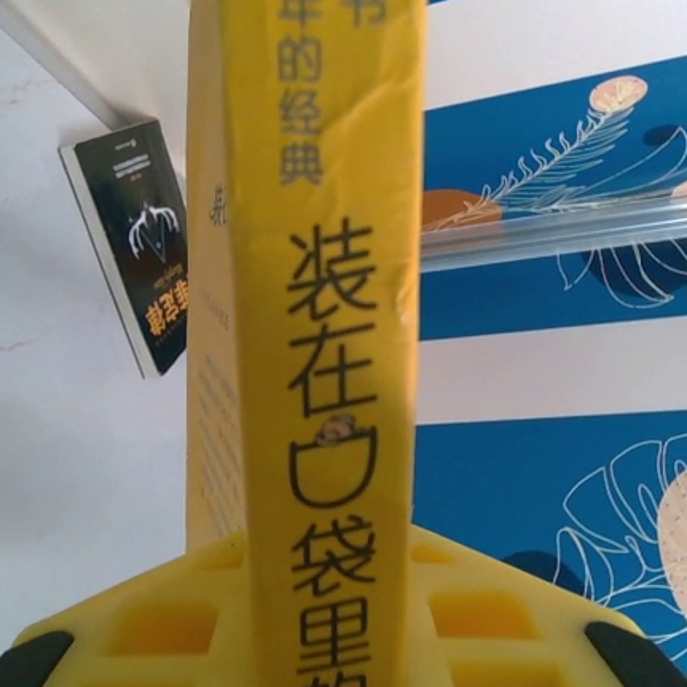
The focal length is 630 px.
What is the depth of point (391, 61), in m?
0.044
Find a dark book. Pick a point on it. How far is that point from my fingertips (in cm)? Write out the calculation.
Where the fingertips would meet: pixel (328, 559), depth ≈ 9.4 cm
Dark book: pixel (120, 171), depth ≈ 54.3 cm
Ahead = object depth - fingertip depth = 54.3 - 9.4 = 44.9 cm
Right of the fingertips ≈ -17.3 cm
Down from the fingertips ≈ -16.9 cm
Total distance = √(ahead² + right² + down²) = √(44.9² + (-17.3)² + (-16.9)²) = 51.0 cm
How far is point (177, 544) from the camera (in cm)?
58.3
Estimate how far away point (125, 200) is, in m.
0.546
